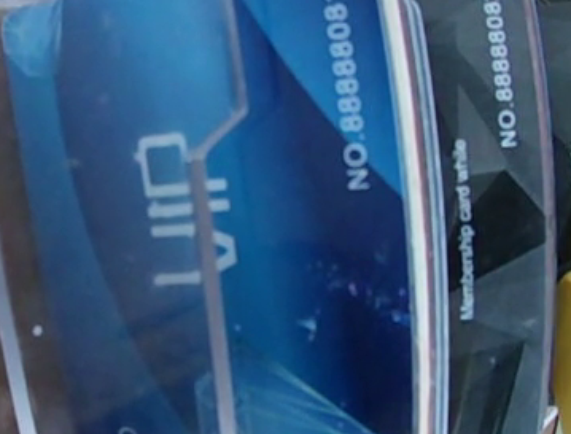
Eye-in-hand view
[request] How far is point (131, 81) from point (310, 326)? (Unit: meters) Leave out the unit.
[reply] 0.035
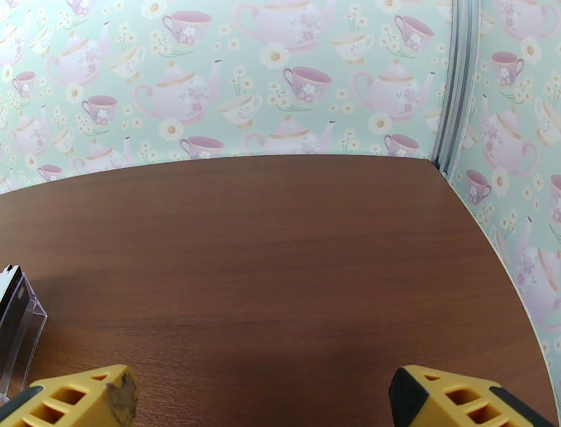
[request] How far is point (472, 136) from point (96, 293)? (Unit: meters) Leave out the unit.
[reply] 0.517
